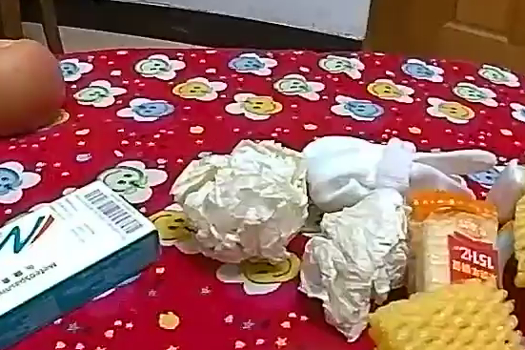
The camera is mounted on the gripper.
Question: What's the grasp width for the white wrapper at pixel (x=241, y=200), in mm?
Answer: Around 55mm across.

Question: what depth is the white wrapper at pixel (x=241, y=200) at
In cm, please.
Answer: It's about 24.3cm away.

